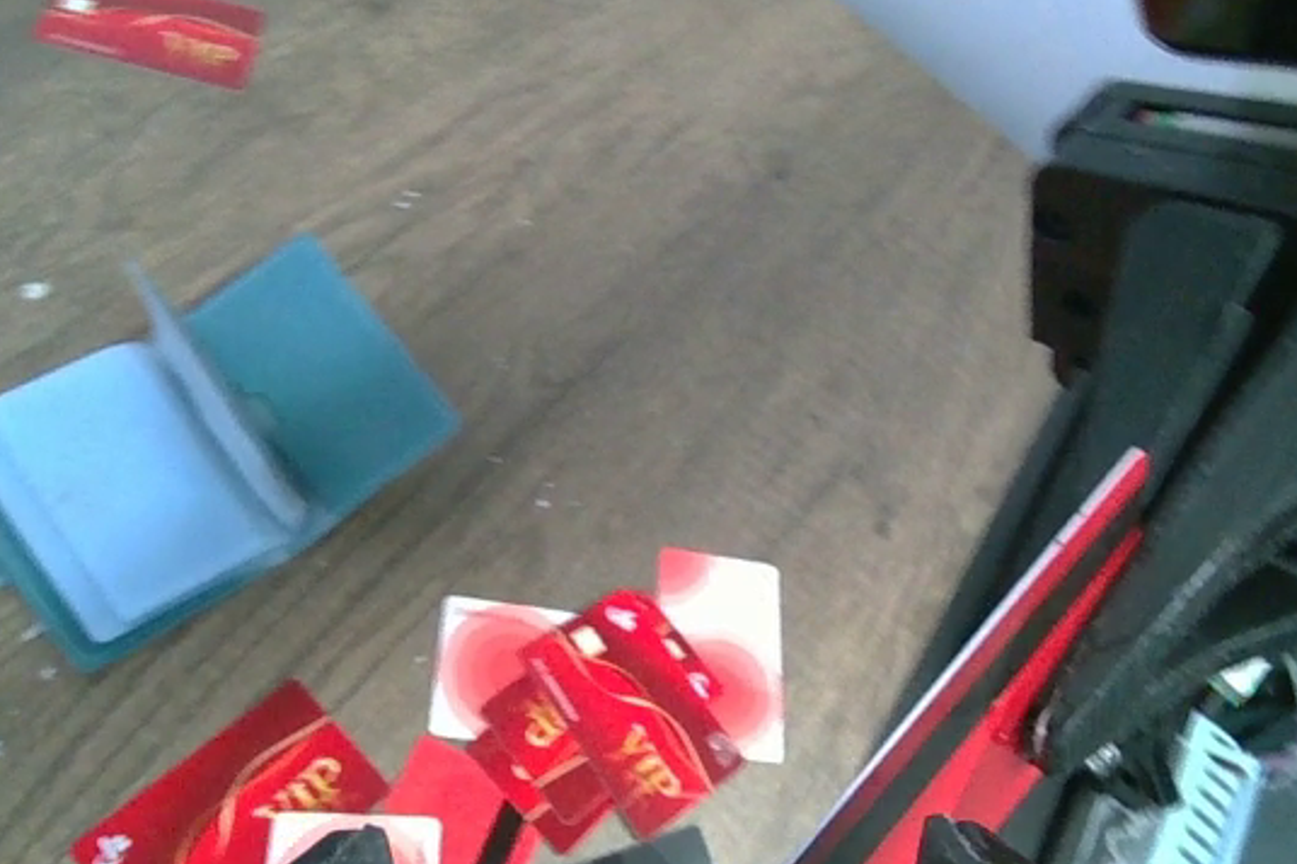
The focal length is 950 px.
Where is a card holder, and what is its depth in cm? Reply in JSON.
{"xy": [170, 465], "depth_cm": 33.4}
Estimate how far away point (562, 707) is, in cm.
36.0
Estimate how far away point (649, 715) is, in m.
0.369
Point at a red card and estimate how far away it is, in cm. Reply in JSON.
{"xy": [175, 855], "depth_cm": 30.1}
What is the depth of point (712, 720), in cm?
37.7
